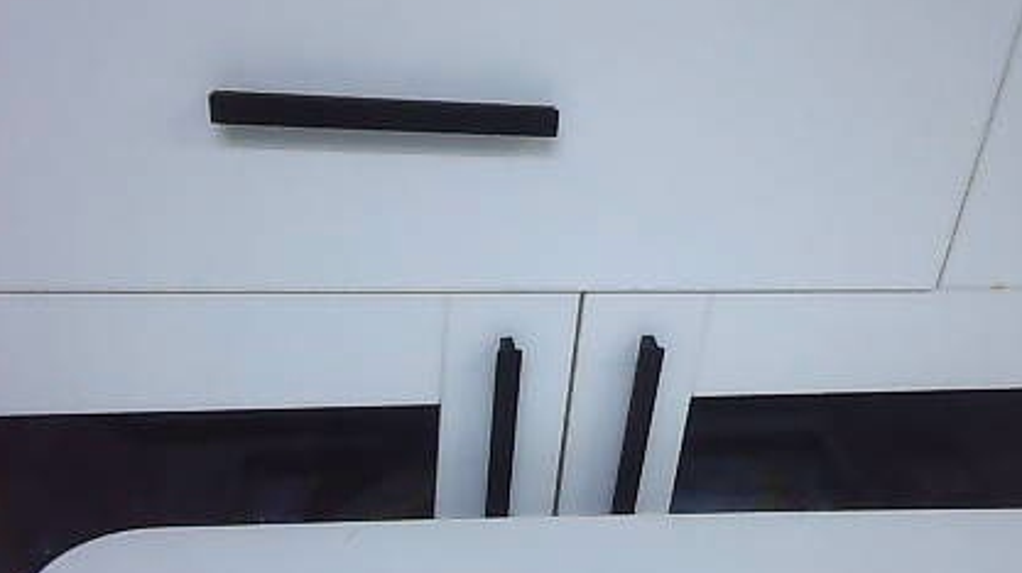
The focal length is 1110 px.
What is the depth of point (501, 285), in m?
0.558
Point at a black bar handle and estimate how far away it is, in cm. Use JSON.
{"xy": [236, 108], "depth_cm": 47.1}
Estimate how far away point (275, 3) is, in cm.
46.3
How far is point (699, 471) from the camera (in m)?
0.654
